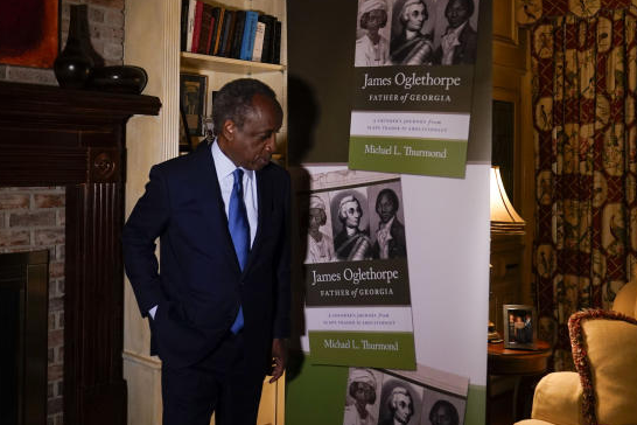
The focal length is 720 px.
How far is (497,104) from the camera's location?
458cm

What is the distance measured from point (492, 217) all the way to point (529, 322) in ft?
1.56

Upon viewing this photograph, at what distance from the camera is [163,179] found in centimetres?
210

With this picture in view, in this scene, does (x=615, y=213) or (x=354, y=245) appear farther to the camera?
(x=615, y=213)

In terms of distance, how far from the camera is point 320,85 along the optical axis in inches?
95.9

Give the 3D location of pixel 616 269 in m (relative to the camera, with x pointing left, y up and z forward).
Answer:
(-1.77, -0.33, 4.49)

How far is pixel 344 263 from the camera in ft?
7.85

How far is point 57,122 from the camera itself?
260 centimetres

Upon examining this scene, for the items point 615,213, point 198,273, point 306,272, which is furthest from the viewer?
point 615,213

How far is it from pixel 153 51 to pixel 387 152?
1.16 meters

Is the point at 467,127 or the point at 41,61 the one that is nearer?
the point at 467,127

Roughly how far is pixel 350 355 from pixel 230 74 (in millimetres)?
1634

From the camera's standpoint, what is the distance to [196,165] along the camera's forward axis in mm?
2112

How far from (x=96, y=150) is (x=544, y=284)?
318 centimetres

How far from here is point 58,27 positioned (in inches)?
107

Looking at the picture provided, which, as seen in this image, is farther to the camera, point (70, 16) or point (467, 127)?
point (70, 16)

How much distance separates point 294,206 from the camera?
8.13 feet

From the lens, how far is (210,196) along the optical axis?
209 centimetres

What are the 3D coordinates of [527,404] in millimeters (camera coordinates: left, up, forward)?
(-939, -860, 3427)

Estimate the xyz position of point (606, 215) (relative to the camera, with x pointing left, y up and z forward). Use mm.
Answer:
(-1725, -8, 4505)

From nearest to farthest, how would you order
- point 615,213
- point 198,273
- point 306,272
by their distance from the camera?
point 198,273, point 306,272, point 615,213

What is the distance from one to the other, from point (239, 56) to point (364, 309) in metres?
1.48

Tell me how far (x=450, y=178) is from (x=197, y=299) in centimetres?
83
